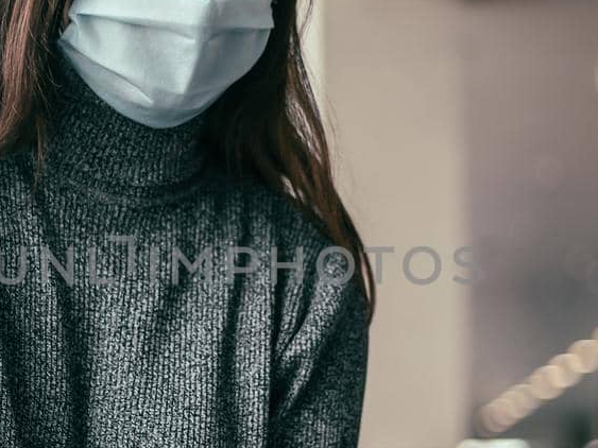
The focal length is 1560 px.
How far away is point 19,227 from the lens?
4.08 ft

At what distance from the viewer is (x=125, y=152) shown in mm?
1306

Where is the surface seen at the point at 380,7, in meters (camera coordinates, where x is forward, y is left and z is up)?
(7.03, -0.36, 0.96)

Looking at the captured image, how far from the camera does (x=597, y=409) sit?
3115cm

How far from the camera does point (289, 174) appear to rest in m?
1.41

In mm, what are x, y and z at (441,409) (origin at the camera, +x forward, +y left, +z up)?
(6925, -627, -819)

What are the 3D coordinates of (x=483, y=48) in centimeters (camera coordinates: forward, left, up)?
(770, -90, 86)

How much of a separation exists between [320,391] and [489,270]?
1151cm

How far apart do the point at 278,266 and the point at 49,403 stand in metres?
0.25

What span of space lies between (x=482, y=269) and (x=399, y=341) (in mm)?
5512

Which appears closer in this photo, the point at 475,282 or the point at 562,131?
the point at 562,131

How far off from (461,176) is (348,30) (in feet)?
2.84

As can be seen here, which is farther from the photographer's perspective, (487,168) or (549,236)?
(549,236)

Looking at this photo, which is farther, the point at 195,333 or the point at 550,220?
the point at 550,220

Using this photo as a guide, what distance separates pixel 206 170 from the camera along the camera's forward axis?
1.39 metres

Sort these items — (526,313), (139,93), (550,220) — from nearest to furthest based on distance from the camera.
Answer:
(139,93), (550,220), (526,313)

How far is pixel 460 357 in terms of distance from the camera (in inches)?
271

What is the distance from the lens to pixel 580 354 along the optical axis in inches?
787

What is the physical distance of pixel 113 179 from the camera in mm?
1304

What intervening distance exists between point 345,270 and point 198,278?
0.14 metres

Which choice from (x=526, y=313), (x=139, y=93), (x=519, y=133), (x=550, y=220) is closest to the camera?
(x=139, y=93)

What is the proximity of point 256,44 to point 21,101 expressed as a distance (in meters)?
0.20

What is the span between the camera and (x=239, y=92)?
1399 millimetres
